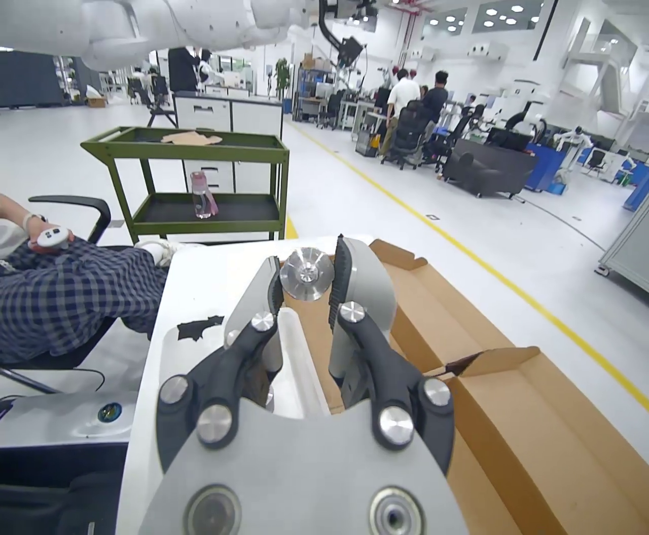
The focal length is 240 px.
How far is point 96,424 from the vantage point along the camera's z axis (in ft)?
1.57

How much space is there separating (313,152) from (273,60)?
3.10 meters

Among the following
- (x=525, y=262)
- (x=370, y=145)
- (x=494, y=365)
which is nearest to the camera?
(x=494, y=365)

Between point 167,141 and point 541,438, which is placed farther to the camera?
point 167,141

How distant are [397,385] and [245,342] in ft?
0.16

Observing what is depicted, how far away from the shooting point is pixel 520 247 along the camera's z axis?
82.02 inches

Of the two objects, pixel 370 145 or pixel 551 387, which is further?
pixel 370 145

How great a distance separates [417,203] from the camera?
2.64 meters

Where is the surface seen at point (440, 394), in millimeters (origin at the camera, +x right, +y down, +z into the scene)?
(35, 40, 67)

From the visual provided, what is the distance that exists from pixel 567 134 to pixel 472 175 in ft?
5.80

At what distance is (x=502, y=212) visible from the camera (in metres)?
2.74

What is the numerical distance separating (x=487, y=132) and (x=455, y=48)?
11.153 feet

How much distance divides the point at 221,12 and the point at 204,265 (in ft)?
1.69

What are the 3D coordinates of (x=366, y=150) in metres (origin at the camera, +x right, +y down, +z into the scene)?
(0.828, -1.829, 4.198)

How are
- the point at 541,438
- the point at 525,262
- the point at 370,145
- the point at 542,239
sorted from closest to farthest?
the point at 541,438
the point at 525,262
the point at 542,239
the point at 370,145

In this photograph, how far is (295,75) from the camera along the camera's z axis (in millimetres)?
5430

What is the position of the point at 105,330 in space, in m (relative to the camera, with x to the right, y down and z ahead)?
(-0.531, 0.187, 0.576)

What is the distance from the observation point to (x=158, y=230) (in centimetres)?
97.7

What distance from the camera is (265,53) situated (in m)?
5.12

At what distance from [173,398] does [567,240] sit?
3445 millimetres

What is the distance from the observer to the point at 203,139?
1.01 m

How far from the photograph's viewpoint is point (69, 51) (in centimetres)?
32.1

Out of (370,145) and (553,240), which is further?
(370,145)
